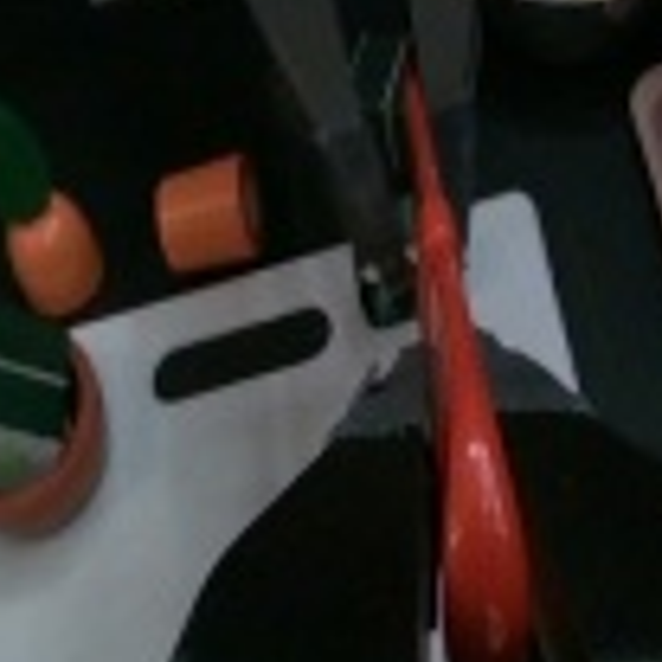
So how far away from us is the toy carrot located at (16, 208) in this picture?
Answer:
Around 18.9 in.
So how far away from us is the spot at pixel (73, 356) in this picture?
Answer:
Around 17.7 in.
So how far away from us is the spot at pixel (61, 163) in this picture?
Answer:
Around 21.9 in.
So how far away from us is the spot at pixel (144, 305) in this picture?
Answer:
Around 19.5 in.
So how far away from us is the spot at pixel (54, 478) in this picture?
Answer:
Around 16.9 in.
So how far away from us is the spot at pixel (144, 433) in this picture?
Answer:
Around 18.2 in.
